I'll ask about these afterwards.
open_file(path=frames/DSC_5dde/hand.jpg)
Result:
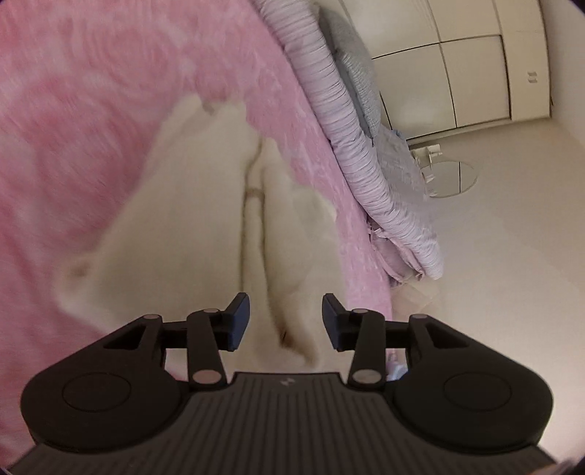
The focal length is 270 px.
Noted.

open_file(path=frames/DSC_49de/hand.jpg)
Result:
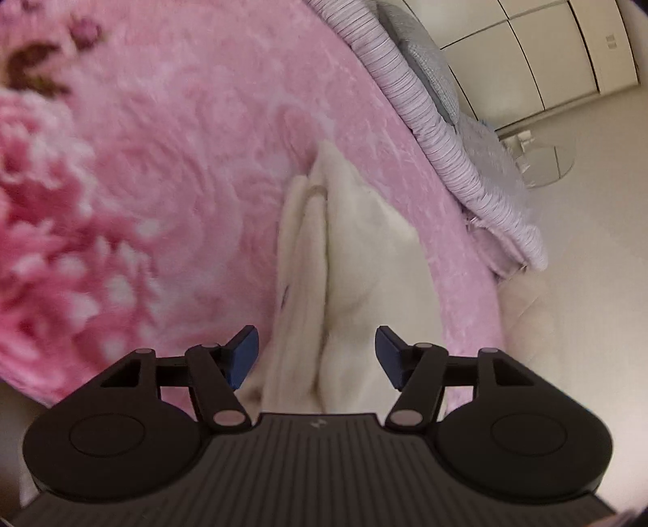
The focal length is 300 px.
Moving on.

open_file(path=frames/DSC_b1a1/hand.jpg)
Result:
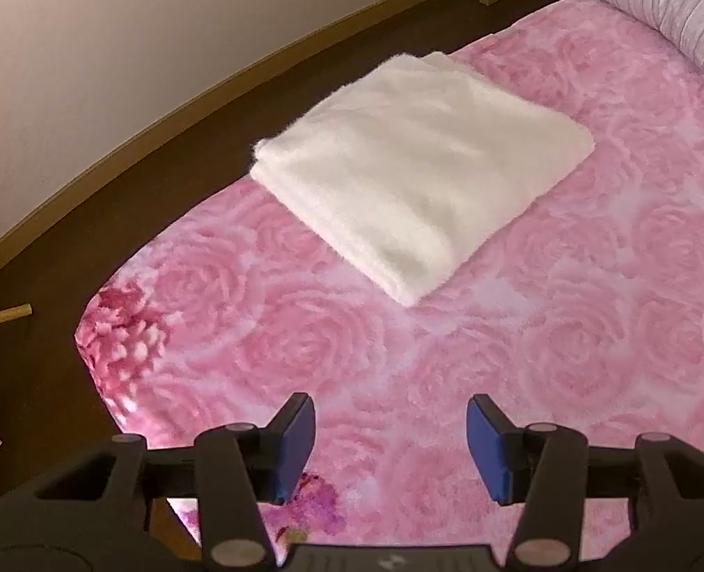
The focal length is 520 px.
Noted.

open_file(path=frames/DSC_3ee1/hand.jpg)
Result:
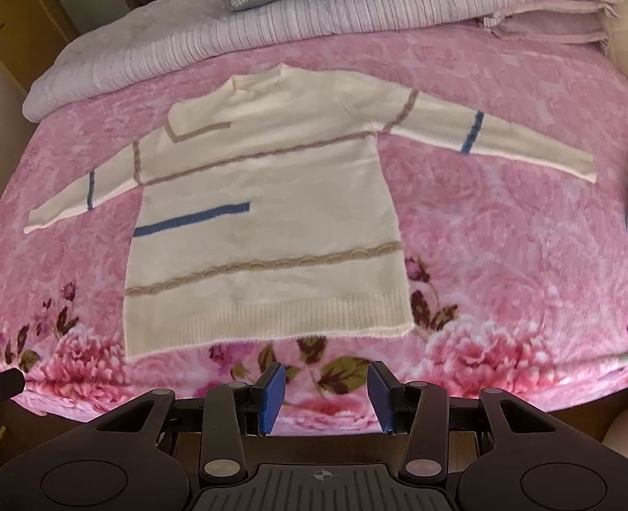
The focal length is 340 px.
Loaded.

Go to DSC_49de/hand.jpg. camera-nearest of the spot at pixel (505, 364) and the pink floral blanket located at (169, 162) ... the spot at pixel (505, 364)
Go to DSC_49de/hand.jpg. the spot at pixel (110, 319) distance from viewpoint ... 5.0 in
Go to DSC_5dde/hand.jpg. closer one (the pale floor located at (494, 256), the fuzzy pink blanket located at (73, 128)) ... the fuzzy pink blanket
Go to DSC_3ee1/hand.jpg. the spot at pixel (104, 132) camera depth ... 31.1 in
